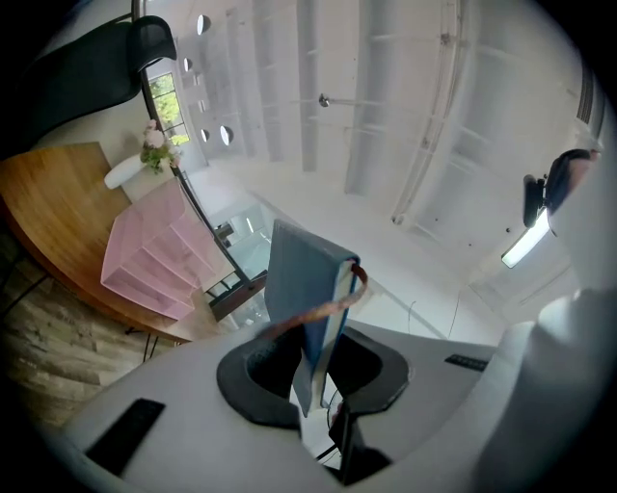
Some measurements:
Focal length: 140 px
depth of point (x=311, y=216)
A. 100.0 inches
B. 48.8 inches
A
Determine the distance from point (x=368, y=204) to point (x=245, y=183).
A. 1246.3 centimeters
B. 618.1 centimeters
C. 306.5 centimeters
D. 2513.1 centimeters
C
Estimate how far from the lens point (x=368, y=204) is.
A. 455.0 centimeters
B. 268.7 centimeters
B
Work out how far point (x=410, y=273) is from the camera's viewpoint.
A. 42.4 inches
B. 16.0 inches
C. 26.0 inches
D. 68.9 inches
D
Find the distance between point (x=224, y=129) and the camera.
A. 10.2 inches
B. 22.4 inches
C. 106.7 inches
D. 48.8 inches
C
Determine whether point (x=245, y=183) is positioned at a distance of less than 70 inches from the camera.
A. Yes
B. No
B
